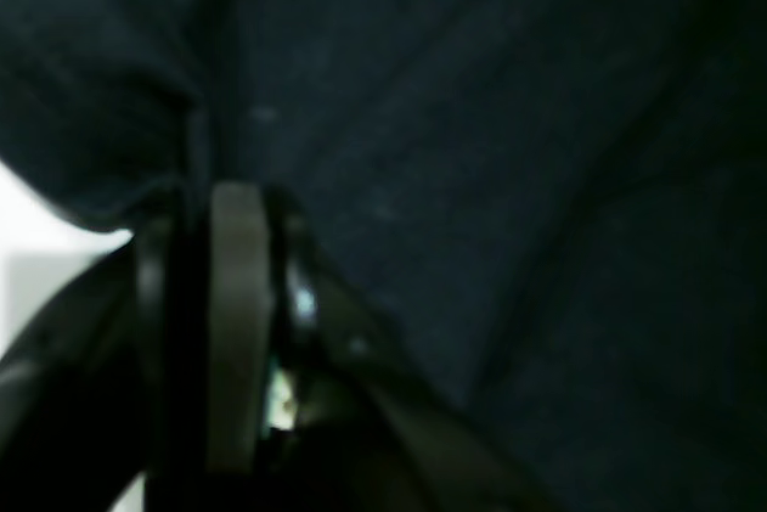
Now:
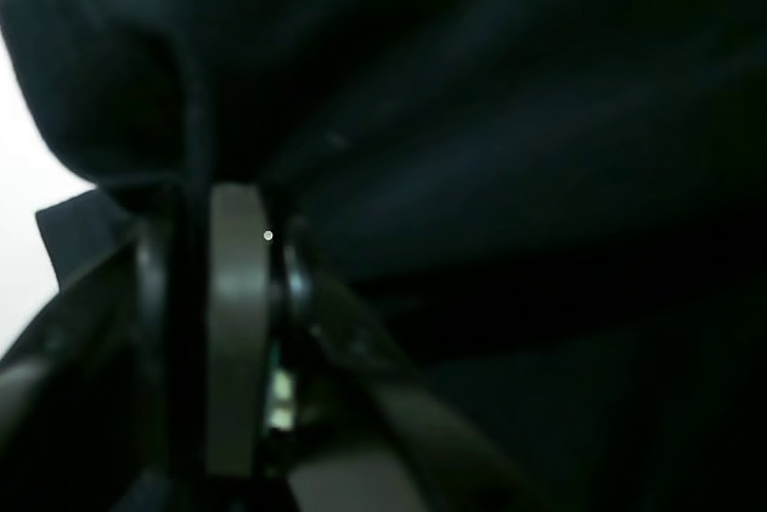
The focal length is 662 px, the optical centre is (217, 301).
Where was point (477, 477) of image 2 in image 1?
on the gripper
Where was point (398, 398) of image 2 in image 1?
on the gripper
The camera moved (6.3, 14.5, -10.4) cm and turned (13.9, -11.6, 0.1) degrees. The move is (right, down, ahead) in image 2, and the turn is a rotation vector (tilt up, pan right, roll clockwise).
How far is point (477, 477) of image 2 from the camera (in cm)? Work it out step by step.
Same point in image 1: it moves with the camera, so can't triangulate
Estimated depth ≈ 6.5 cm
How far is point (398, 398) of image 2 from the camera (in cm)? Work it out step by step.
Same point in image 1: it moves with the camera, so can't triangulate
Estimated depth ≈ 7.6 cm
